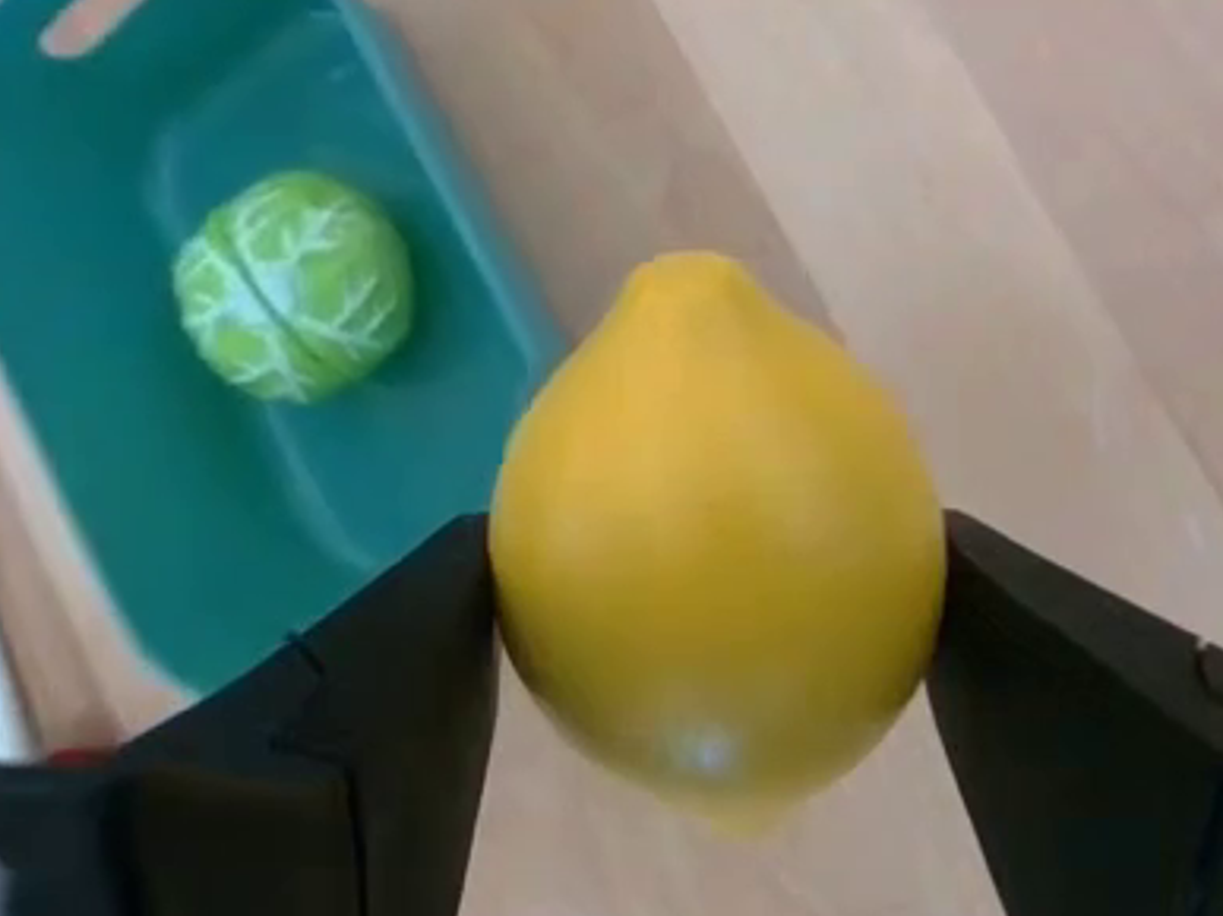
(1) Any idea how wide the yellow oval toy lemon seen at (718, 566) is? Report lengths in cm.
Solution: 4.2 centimetres
